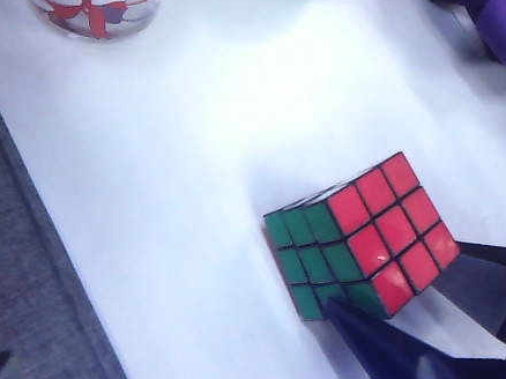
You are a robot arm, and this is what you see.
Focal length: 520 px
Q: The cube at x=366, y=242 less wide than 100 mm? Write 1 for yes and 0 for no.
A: 1
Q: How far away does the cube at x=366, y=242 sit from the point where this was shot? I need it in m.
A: ~0.226 m
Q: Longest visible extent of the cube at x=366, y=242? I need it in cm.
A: ~8.2 cm
